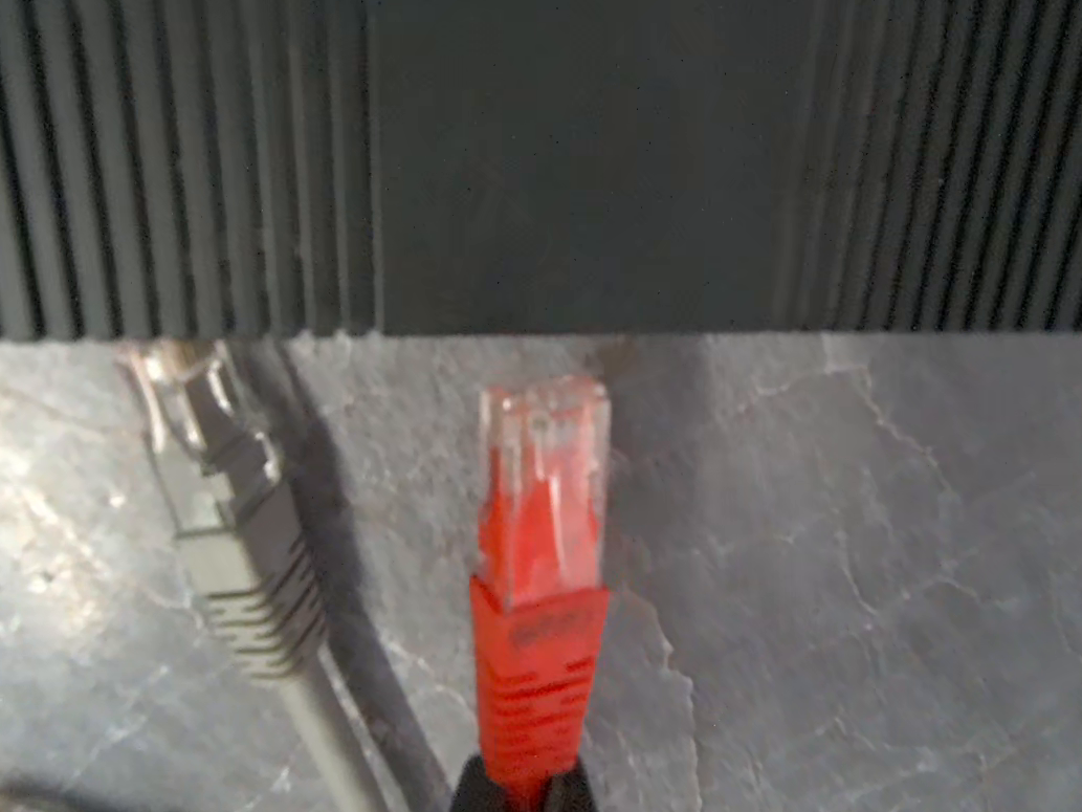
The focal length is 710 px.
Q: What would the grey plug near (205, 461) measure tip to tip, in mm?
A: Roughly 37 mm at its longest.
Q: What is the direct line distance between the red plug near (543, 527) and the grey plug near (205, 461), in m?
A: They're about 0.039 m apart.
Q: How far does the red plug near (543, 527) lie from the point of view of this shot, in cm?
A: Looks like 7.3 cm.
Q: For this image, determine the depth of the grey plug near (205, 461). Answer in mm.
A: 81 mm, roughly.
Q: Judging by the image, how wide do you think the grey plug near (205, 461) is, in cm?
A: Somewhere near 1.4 cm.
